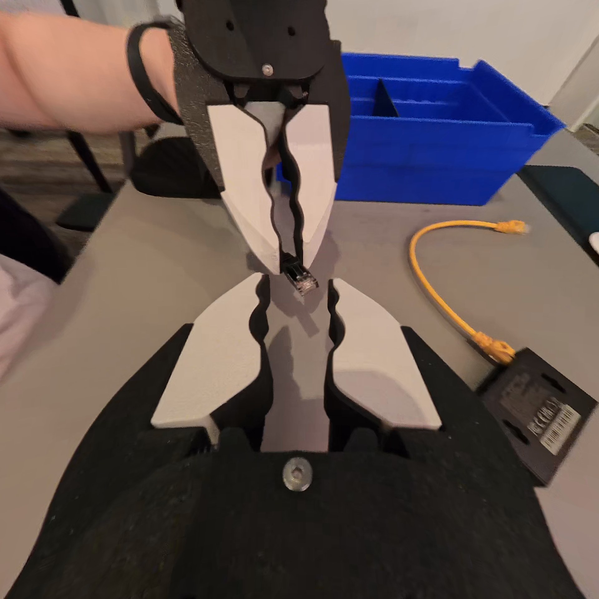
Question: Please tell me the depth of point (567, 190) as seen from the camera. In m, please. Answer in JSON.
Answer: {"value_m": 0.376}

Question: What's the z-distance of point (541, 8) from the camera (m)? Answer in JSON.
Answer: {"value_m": 1.954}

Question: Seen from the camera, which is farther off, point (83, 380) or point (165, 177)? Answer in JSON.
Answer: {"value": "point (165, 177)"}

